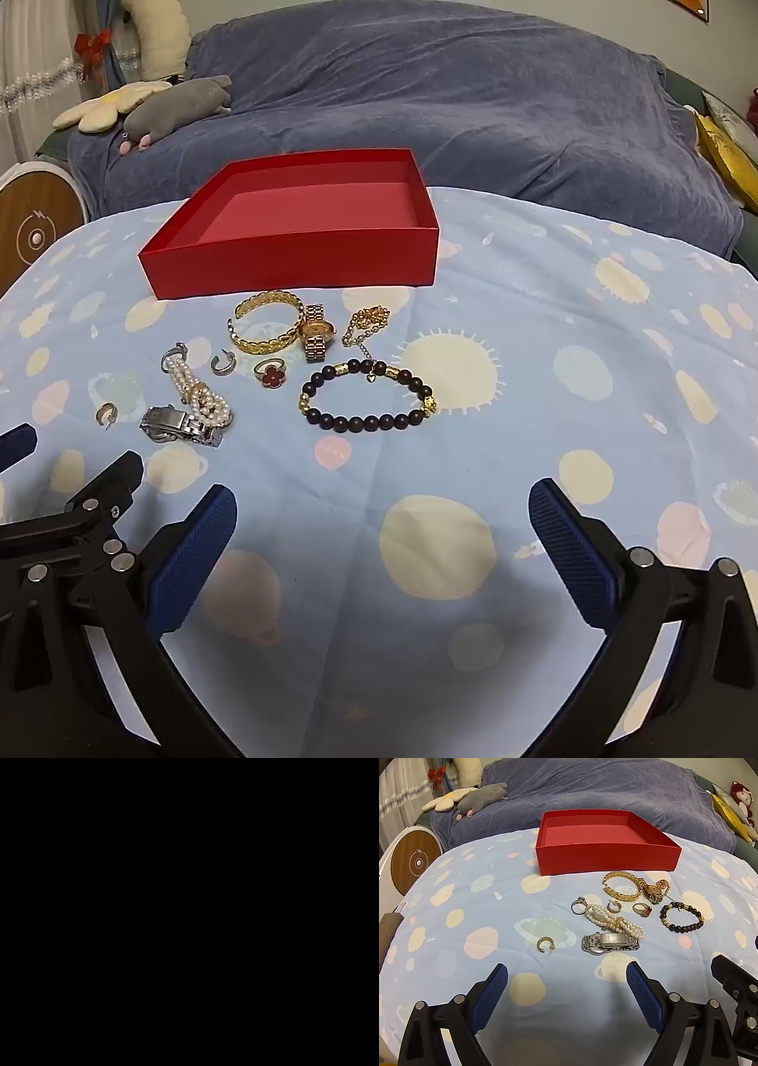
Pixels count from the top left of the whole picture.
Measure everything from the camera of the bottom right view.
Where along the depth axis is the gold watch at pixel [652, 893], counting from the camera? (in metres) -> 0.191
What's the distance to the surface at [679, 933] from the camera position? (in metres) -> 0.159
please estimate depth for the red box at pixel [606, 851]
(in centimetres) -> 21.7
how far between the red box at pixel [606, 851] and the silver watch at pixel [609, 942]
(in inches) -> 5.5
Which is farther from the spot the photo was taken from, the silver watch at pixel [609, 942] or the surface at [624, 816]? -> surface at [624, 816]
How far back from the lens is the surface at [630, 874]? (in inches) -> 8.8
